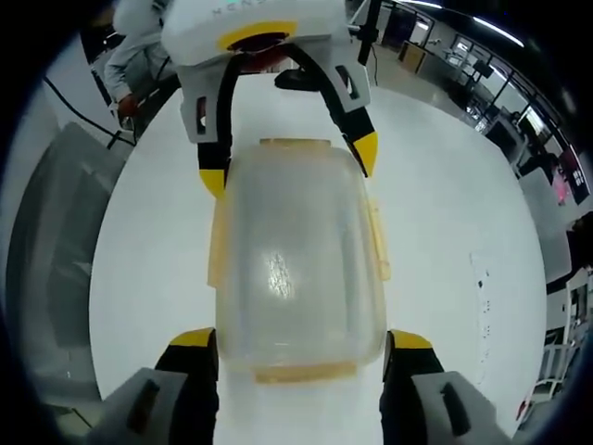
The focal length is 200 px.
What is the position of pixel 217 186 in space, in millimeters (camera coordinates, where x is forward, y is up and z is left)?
(143, 39, 64)

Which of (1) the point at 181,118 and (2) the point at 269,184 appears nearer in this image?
(2) the point at 269,184

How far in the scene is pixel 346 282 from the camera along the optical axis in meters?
0.14

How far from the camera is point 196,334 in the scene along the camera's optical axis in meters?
0.09

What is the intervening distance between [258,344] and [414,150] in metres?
0.36

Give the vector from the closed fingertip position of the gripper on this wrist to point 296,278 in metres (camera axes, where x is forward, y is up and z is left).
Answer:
(0.011, 0.025, 0.012)

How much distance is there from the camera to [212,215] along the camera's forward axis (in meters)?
0.20

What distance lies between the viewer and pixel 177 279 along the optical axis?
0.573ft

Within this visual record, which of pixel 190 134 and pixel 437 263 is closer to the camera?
pixel 190 134

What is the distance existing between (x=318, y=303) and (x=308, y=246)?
0.04m

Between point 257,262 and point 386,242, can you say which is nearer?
point 257,262

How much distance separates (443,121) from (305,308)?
0.58m

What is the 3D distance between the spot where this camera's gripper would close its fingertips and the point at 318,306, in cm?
0.8

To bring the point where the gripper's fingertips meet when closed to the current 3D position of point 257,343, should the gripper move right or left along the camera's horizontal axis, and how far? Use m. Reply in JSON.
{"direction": "left", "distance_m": 0.040}

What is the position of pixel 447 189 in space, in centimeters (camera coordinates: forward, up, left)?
(25.4, 7.9, -25.6)

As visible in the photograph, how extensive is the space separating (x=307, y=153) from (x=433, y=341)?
0.25m

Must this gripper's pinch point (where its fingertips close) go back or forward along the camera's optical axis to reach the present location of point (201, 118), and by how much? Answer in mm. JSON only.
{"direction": "back", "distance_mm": 23}

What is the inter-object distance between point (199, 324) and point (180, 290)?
4.0cm

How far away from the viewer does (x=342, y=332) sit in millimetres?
127

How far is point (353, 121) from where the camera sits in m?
0.11

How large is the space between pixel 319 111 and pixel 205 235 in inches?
10.70

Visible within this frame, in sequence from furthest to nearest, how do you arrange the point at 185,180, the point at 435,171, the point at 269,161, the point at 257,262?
the point at 435,171
the point at 185,180
the point at 269,161
the point at 257,262

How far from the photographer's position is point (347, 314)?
0.432 ft

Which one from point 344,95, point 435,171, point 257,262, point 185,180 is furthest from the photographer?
point 435,171

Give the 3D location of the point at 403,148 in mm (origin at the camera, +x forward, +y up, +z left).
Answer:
(275, 149, -181)

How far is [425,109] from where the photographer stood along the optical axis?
14.32 inches

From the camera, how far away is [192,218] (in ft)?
0.66
